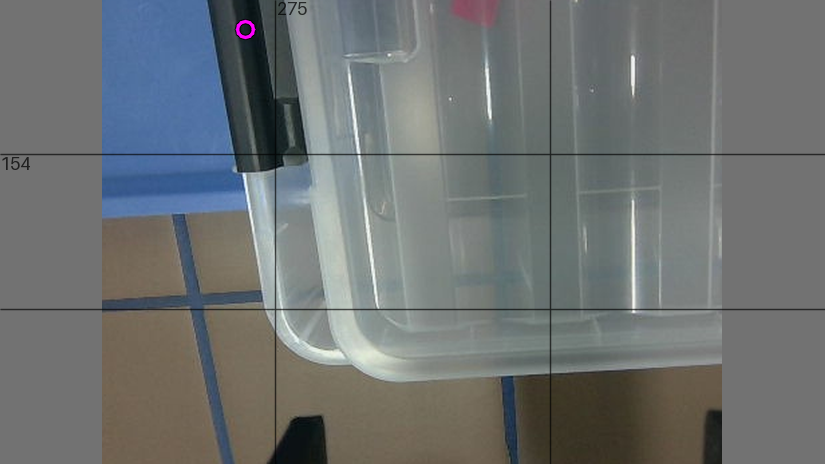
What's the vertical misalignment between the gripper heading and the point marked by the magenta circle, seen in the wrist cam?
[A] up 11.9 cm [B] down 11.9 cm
A

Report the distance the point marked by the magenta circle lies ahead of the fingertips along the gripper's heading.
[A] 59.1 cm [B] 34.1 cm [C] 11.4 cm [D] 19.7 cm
C

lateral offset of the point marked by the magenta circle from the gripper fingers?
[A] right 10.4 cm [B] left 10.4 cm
B

